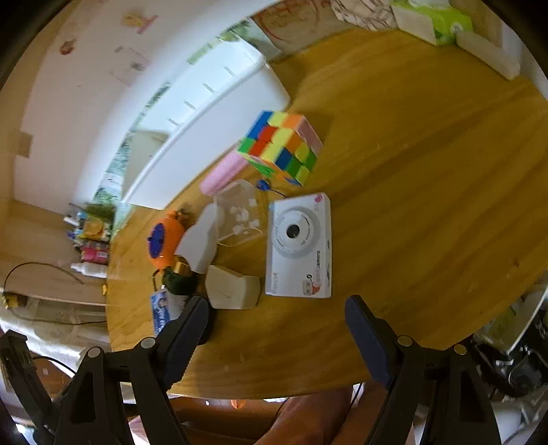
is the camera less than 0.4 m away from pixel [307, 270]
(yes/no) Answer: yes
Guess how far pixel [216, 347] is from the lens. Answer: around 0.239 m
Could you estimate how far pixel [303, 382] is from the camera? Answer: around 0.179 m
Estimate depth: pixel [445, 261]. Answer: around 0.139 m
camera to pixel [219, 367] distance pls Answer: around 0.232 m
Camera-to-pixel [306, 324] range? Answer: around 0.192 m
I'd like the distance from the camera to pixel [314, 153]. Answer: around 0.212 m
